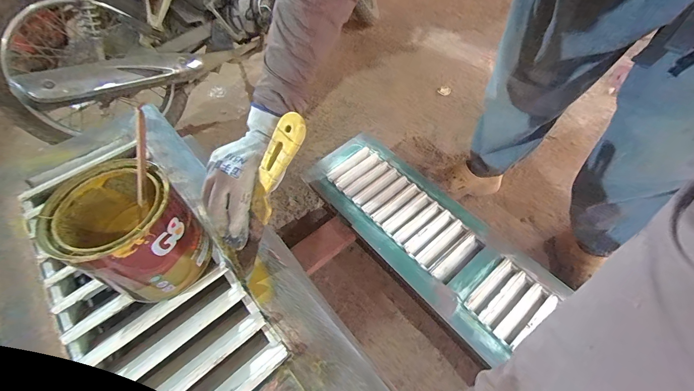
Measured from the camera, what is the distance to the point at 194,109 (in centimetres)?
127.6

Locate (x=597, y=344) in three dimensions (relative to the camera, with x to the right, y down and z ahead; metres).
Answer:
(0.108, 0.064, 0.134)

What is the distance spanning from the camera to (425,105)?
1292 mm

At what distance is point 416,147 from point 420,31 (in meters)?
0.792

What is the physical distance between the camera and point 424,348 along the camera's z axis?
2.461 feet

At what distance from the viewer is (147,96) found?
1114mm

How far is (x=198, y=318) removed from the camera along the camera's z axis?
1.119 ft

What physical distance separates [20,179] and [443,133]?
1.130 m

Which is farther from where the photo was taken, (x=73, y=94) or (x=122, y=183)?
(x=73, y=94)

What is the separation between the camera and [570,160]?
1.043m

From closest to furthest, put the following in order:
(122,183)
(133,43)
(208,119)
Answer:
(122,183), (133,43), (208,119)

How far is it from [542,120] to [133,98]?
1252 mm

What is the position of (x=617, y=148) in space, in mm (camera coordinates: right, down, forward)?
(519, -90, 593)

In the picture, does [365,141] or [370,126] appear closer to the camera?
[365,141]

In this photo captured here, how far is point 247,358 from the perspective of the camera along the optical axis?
33.3cm

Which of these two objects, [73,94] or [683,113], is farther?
[73,94]

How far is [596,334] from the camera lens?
0.443 feet

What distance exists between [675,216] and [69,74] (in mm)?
1203

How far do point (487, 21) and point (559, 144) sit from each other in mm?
1021

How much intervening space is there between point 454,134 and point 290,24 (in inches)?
37.47

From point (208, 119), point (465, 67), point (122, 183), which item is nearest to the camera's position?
point (122, 183)

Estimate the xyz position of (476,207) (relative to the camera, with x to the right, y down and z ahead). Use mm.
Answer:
(406, 37, 972)

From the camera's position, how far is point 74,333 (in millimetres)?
329
